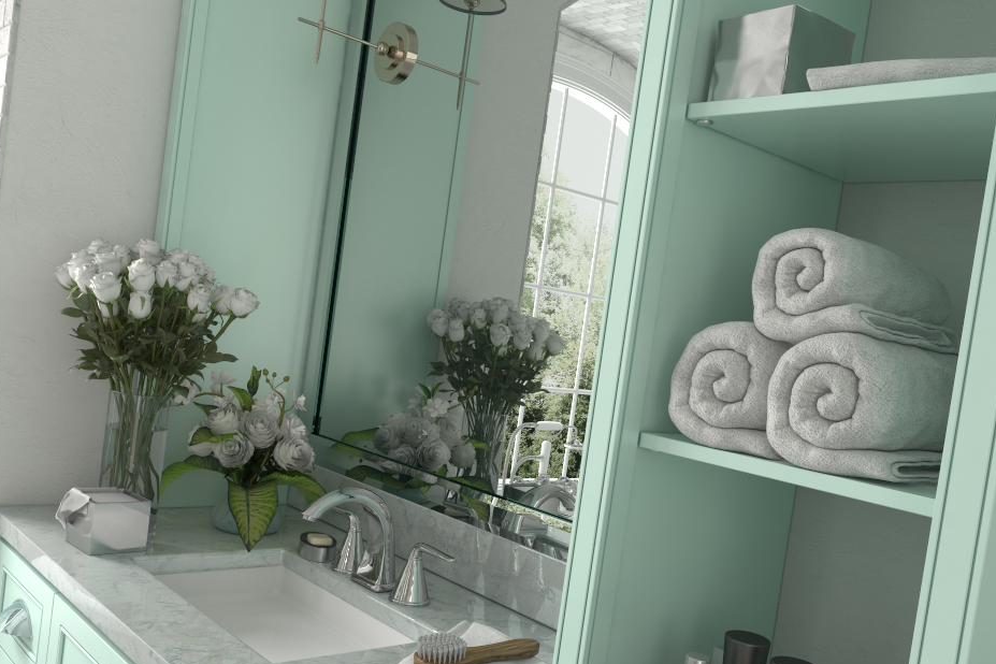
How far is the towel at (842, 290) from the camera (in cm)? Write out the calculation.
Endpoints: (751, 284), (948, 295)
Actual span: about 24.1 cm
Span in pixels = sqrt((948 - 751)^2 + (295 - 284)^2) = 197 px
Focal length: about 950 px
Depth = focal length * actual span / span in pixels = 950 * 24.1 / 197 = 116.2 cm
